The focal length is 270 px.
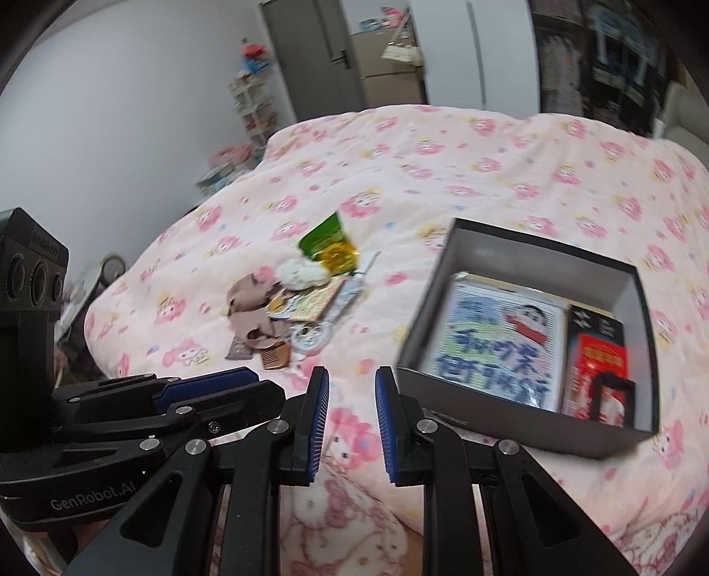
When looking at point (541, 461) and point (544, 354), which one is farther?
point (544, 354)

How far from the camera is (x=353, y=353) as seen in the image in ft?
1.17

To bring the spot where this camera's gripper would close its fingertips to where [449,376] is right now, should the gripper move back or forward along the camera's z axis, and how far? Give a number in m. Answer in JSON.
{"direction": "forward", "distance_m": 0.152}

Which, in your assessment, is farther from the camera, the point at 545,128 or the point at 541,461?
the point at 545,128

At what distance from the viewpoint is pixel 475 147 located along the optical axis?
0.67 m

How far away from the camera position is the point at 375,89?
1.62 m

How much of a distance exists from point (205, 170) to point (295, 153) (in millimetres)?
1559

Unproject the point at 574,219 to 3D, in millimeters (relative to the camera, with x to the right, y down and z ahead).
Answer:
(506, -188, 439)

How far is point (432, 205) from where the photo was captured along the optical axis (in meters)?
0.51

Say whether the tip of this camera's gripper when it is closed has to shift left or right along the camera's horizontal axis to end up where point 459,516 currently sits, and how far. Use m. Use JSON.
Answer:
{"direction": "right", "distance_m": 0.022}

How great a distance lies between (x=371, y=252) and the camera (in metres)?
0.49

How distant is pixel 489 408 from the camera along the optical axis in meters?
0.21

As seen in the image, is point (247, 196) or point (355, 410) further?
point (247, 196)

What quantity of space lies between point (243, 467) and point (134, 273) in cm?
86.9

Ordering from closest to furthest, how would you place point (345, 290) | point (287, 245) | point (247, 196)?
point (345, 290) < point (287, 245) < point (247, 196)

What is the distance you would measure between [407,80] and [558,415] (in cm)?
215.1

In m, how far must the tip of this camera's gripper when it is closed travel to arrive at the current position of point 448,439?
0.07

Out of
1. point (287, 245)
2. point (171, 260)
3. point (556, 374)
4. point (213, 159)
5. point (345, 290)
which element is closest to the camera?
point (556, 374)

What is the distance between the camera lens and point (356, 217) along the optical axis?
551 mm

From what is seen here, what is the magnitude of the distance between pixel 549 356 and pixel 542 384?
37 millimetres

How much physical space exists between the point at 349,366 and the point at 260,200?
0.56 m

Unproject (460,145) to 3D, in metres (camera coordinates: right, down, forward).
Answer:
(0.339, -0.484, 0.692)

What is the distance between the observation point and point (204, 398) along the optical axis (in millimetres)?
99

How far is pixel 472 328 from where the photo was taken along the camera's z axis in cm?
30.9

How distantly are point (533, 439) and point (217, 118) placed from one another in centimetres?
277.3

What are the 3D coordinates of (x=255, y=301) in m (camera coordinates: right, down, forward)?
(-0.163, -0.001, 0.445)

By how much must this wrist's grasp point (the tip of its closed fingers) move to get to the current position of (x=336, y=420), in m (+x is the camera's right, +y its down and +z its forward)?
(-0.018, 0.100, 0.167)
